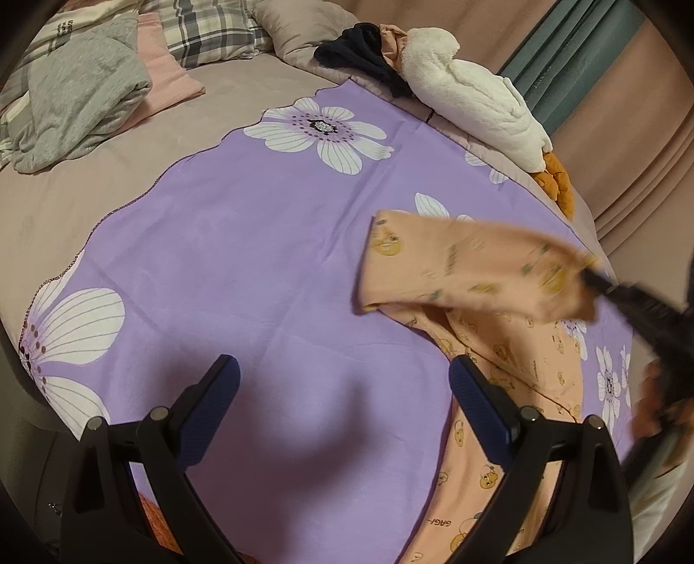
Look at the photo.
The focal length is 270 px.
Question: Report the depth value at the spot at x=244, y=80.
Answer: About 0.394 metres.

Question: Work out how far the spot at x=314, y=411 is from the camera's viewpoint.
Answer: Roughly 0.165 metres from the viewpoint.

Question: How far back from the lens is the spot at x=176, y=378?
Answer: Somewhere near 0.138 metres.

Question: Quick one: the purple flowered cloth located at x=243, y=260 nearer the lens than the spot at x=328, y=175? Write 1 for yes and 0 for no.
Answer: 1

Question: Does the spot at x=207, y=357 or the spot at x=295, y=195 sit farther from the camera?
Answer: It would be the spot at x=295, y=195.

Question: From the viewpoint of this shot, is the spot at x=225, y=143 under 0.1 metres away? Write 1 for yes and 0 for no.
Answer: 0

